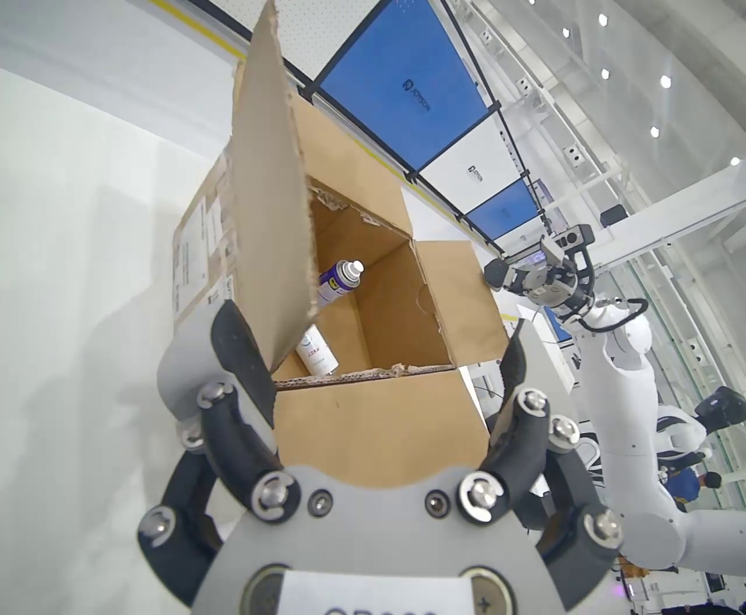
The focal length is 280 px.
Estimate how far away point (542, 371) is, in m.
0.093
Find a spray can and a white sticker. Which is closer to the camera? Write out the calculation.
Spray can: pixel (340, 281), depth ~ 38.9 cm
White sticker: pixel (306, 592), depth ~ 4.6 cm
Comparison: 4.6 < 38.9
Answer: white sticker
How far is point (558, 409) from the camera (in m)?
0.082
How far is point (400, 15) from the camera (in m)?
1.766
